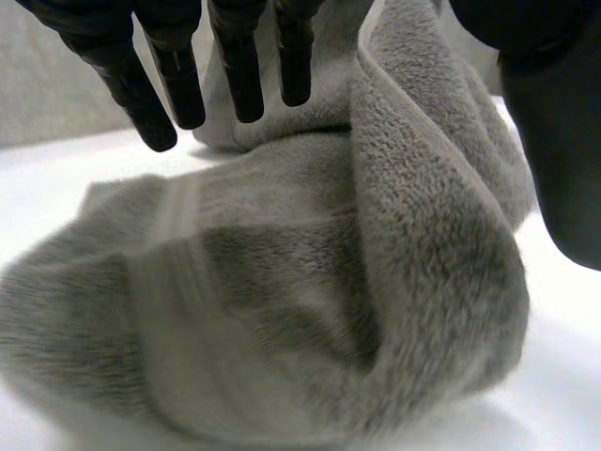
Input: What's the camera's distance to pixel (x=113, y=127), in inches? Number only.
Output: 25.5
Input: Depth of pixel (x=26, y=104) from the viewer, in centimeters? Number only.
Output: 57.1
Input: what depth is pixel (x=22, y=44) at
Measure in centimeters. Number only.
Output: 54.4
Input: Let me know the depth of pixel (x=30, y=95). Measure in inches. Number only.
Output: 22.4
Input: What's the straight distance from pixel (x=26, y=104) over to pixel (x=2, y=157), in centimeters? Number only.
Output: 9.8
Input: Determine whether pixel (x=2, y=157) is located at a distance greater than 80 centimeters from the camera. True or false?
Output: False.
